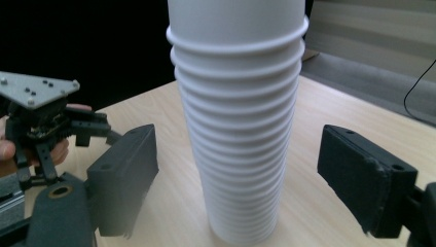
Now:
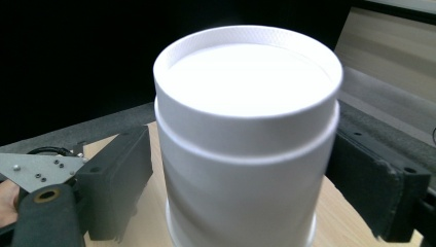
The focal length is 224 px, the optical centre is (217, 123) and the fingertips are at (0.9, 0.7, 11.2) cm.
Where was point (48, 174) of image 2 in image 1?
[38, 90]
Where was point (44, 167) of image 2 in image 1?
[33, 84]
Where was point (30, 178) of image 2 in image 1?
[19, 91]
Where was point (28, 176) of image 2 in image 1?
[16, 90]
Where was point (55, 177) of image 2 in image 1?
[45, 93]
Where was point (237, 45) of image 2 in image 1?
out of view
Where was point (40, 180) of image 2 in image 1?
[30, 94]
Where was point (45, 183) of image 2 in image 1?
[36, 97]
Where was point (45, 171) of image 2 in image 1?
[35, 87]
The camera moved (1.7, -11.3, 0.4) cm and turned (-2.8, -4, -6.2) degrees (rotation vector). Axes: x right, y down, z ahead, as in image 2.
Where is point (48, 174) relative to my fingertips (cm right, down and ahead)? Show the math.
Same point in image 1: (38, 90)
Lens distortion: small
With the camera's turn undone = (38, 90) rotated by (2.8, 4, 6.2) degrees = (66, 63)
Parallax in y = 63 − 174 = -111 px
Pixels from centre = 63 − 123 = -60 px
Depth = (focal length × move down − pixels from centre × move ahead) / parallax = (224 × (-11.3) − (-60) × 0.4) / (-111) = (-2531.2 − (-24)) / (-111) = -2507.2 / (-111) = 22.6 cm
Right of the camera ≈ -17.2 cm
Down from the camera ≈ 5.2 cm
Offset = (right, down, depth) − fingertips = (-17.2, 5.2, 22.6) − (0.9, 0.7, 11.2) = (-18.1, 4.5, 11.4) cm
Between the fingers? no
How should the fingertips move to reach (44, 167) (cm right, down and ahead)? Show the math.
Same point in image 1: (33, 84)
Lens distortion: small
With the camera's turn undone = (33, 84) rotated by (2.8, 4, 6.2) degrees = (61, 57)
Parallax in y = 57 − 167 = -110 px
Pixels from centre = 57 − 123 = -66 px
Depth = (focal length × move down − pixels from centre × move ahead) / parallax = (224 × (-11.3) − (-66) × 0.4) / (-110) = (-2531.2 − (-26.4)) / (-110) = -2504.8 / (-110) = 22.8 cm
Right of the camera ≈ -17.8 cm
Down from the camera ≈ 4.5 cm
Offset = (right, down, depth) − fingertips = (-17.8, 4.5, 22.8) − (0.9, 0.7, 11.2) = (-18.7, 3.8, 11.6) cm
Between the fingers? no
